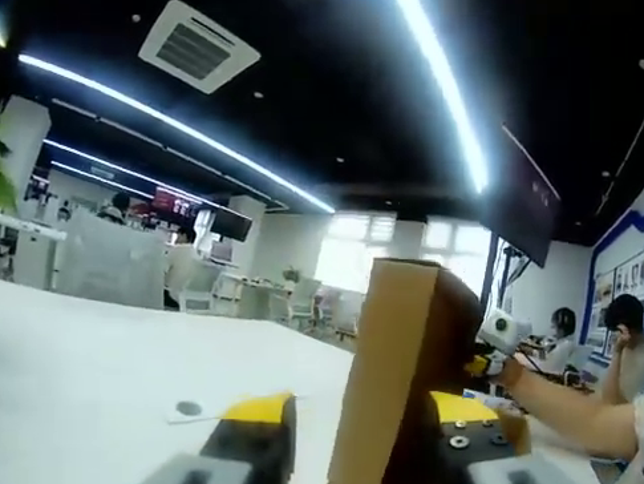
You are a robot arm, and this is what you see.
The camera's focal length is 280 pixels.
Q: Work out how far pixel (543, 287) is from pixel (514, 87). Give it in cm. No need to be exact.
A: 319 centimeters
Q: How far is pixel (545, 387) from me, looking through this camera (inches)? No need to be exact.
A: 12 inches
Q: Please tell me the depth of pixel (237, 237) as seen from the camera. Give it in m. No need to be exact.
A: 3.70 meters
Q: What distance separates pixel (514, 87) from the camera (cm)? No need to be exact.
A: 157 centimeters
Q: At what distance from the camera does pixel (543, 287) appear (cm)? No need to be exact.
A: 324 centimeters
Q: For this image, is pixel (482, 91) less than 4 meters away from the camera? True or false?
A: true
